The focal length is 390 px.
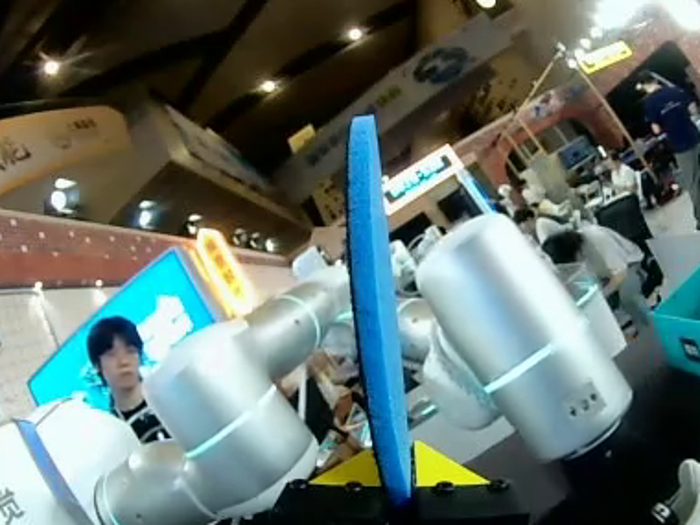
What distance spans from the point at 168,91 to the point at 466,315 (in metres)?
5.533

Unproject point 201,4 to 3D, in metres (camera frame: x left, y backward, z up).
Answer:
(1.871, -3.666, 3.111)

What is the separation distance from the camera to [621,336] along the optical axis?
4.098 ft

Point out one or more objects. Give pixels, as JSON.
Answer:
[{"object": "insole", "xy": [371, 310]}]

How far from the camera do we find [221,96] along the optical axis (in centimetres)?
530.7

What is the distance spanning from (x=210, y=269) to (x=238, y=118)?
256.4 centimetres

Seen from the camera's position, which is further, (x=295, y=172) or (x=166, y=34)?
(x=295, y=172)

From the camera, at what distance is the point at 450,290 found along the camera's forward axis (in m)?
0.266

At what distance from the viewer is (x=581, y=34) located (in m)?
4.670

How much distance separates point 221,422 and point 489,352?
0.794 ft

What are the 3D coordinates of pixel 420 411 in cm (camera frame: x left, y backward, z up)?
(-26.3, -137.8, -56.6)

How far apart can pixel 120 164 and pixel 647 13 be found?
770.4 centimetres

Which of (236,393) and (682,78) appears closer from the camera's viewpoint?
(236,393)

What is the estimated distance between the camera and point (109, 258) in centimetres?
343.3

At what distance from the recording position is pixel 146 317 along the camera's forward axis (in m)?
1.385

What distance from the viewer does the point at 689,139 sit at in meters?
2.275

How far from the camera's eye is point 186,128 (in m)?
5.033

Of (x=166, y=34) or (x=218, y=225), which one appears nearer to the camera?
(x=166, y=34)
